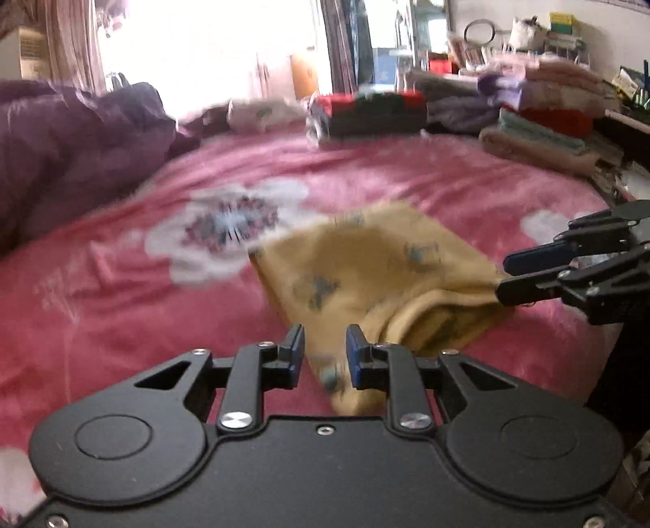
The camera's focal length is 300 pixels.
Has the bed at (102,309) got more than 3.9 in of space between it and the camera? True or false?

True

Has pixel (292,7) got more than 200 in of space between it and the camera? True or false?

False

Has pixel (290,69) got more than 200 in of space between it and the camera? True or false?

False

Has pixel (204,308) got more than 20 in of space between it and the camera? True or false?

False

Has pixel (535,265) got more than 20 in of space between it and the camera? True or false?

False

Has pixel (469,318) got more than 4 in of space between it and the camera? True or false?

True

